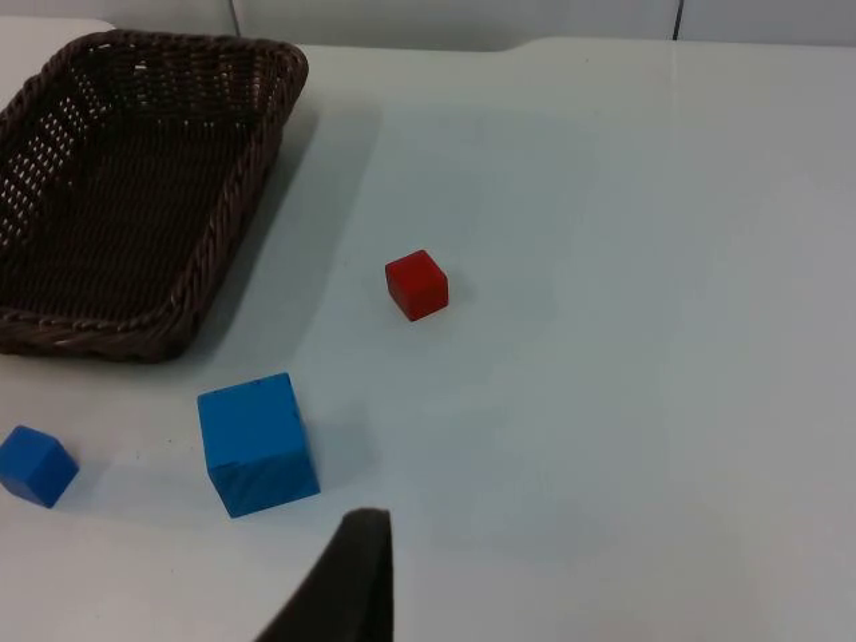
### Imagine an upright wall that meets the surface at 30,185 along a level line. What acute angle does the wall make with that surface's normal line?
77°

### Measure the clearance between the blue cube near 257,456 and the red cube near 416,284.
10.0 cm

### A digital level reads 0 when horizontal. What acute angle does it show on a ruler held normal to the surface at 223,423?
89°

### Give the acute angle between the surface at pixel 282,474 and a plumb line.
2°

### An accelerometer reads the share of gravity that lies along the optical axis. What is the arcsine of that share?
48°

